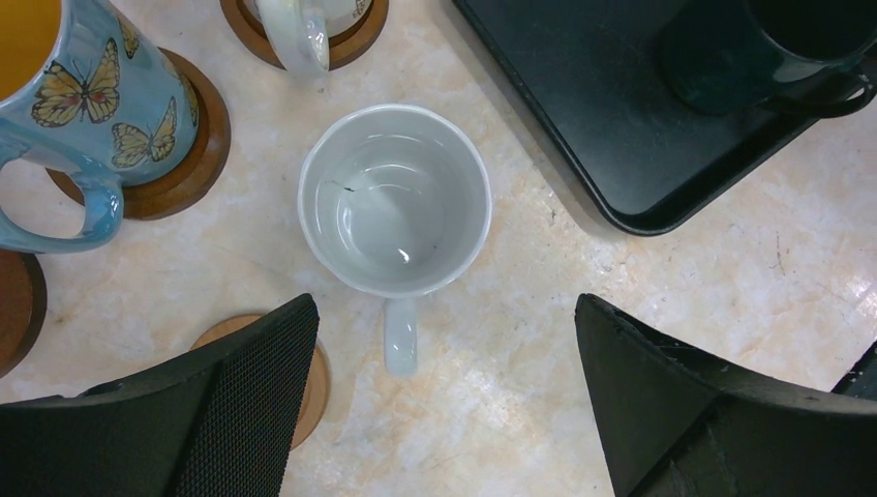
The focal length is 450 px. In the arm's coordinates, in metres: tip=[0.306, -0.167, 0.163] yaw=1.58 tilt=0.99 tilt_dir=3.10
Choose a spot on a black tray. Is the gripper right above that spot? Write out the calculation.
Black tray: at (610, 135)
Spot straight below the gripper: (429, 305)
Offset right in the picture ≈ 0.126 m
Offset up in the picture ≈ 0.119 m
Picture right, in the arm's axes = (cos(yaw), sin(yaw)) = (cos(1.58), sin(1.58)) = (-0.009, 1.000)
Picture up, in the arm's axes = (-sin(yaw), cos(yaw)) = (-1.000, -0.009)
Move = offset right × picture right + offset up × picture up = 0.126 × (-0.009, 1.000) + 0.119 × (-1.000, -0.009) = (-0.120, 0.125) m
Target = tip + move = (0.306, -0.167) + (-0.120, 0.125) = (0.186, -0.042) m
Distance to move = √((-0.120)² + 0.125²) = 0.173 m
Lined up (within 0.02 m)? 0.173 ≥ 0.02, so no
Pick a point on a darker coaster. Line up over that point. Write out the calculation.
Darker coaster: at (197, 155)
Spot straight below the gripper: (429, 305)
Offset right in the picture ≈ -0.146 m
Offset up in the picture ≈ 0.092 m
Picture right, in the arm's axes = (cos(yaw), sin(yaw)) = (cos(1.58), sin(1.58)) = (-0.009, 1.000)
Picture up, in the arm's axes = (-sin(yaw), cos(yaw)) = (-1.000, -0.009)
Move = offset right × picture right + offset up × picture up = -0.146 × (-0.009, 1.000) + 0.092 × (-1.000, -0.009) = (-0.091, -0.147) m
Target = tip + move = (0.306, -0.167) + (-0.091, -0.147) = (0.215, -0.314) m
Distance to move = √((-0.091)² + (-0.147)²) = 0.173 m
Lined up before moving (within 0.02 m)? 0.173 ≥ 0.02, so no
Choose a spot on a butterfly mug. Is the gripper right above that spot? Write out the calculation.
Butterfly mug: at (83, 94)
Spot straight below the gripper: (429, 305)
Offset right in the picture ≈ -0.147 m
Offset up in the picture ≈ 0.085 m
Picture right, in the arm's axes = (cos(yaw), sin(yaw)) = (cos(1.58), sin(1.58)) = (-0.009, 1.000)
Picture up, in the arm's axes = (-sin(yaw), cos(yaw)) = (-1.000, -0.009)
Move = offset right × picture right + offset up × picture up = -0.147 × (-0.009, 1.000) + 0.085 × (-1.000, -0.009) = (-0.084, -0.148) m
Target = tip + move = (0.306, -0.167) + (-0.084, -0.148) = (0.222, -0.315) m
Distance to move = √((-0.084)² + (-0.148)²) = 0.170 m
Lined up (within 0.02 m)? 0.170 ≥ 0.02, so no
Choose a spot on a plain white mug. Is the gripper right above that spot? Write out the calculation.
Plain white mug: at (394, 199)
Spot straight below the gripper: (429, 305)
Offset right in the picture ≈ -0.023 m
Offset up in the picture ≈ 0.069 m
Picture right, in the arm's axes = (cos(yaw), sin(yaw)) = (cos(1.58), sin(1.58)) = (-0.009, 1.000)
Picture up, in the arm's axes = (-sin(yaw), cos(yaw)) = (-1.000, -0.009)
Move = offset right × picture right + offset up × picture up = -0.023 × (-0.009, 1.000) + 0.069 × (-1.000, -0.009) = (-0.069, -0.024) m
Target = tip + move = (0.306, -0.167) + (-0.069, -0.024) = (0.237, -0.191) m
Distance to move = √((-0.069)² + (-0.024)²) = 0.073 m
Lined up (within 0.02 m)? 0.073 ≥ 0.02, so no
